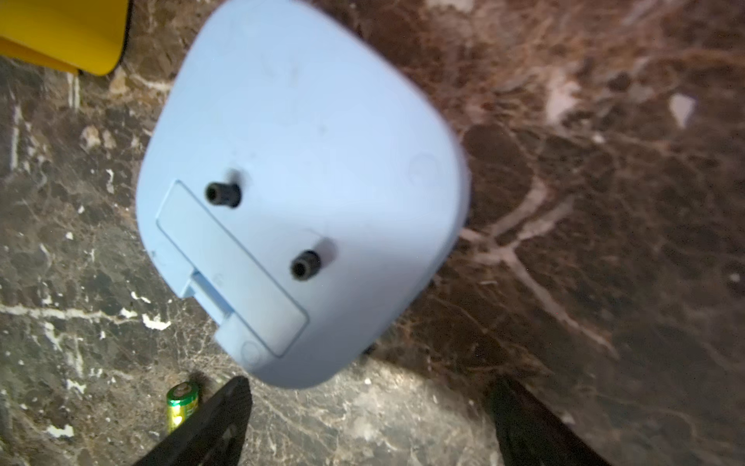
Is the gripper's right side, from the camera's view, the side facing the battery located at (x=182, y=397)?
no
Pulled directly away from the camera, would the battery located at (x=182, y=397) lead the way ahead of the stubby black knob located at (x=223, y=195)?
yes
